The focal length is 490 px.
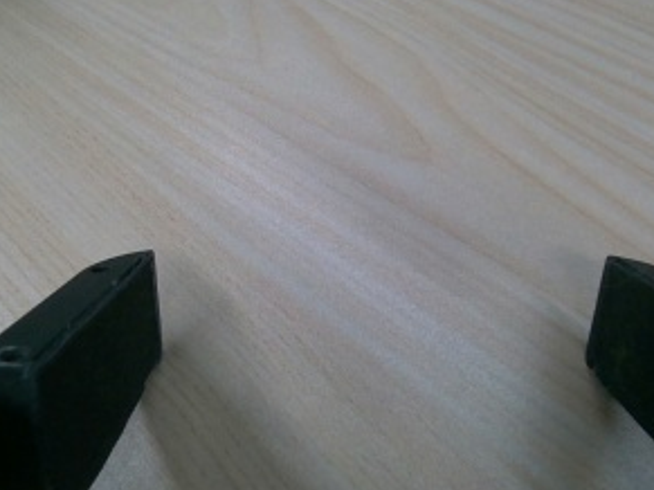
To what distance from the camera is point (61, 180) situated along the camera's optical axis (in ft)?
0.393

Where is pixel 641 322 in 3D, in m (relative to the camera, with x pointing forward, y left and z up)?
(0.075, -0.049, -0.012)

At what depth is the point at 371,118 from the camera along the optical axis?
129 mm

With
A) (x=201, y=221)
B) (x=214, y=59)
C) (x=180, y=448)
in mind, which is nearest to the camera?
(x=180, y=448)

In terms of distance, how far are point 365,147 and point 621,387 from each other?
76 mm

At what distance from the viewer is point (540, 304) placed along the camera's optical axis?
106 mm

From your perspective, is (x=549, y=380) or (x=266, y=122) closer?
(x=549, y=380)

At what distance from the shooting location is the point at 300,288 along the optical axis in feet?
0.352

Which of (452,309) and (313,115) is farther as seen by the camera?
(313,115)

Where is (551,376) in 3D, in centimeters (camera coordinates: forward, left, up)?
(9.9, -4.5, -2.7)

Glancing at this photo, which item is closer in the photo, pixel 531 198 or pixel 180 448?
pixel 180 448

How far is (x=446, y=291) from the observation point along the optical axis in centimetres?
10.7

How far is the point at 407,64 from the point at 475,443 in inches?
3.93

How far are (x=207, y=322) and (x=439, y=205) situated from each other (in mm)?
60

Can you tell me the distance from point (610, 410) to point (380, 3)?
0.126 m

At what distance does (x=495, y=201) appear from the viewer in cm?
11.8

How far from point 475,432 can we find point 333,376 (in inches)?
1.15

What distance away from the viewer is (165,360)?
0.100 metres

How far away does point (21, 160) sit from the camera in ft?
0.402

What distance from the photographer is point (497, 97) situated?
13.3 cm

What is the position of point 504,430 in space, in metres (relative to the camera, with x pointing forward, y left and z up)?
(0.094, -0.034, -0.036)

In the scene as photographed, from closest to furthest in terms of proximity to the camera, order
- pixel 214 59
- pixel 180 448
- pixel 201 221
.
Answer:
pixel 180 448 < pixel 201 221 < pixel 214 59

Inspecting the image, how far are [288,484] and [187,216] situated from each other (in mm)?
62
